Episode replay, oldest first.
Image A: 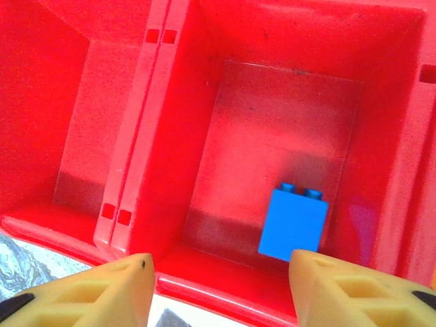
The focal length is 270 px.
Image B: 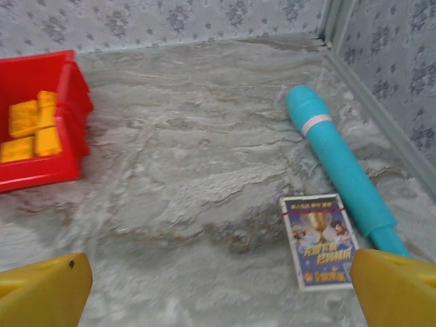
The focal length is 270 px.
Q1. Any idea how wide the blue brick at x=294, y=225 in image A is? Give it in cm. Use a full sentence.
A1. The breadth of the blue brick at x=294, y=225 in image A is about 3.2 cm.

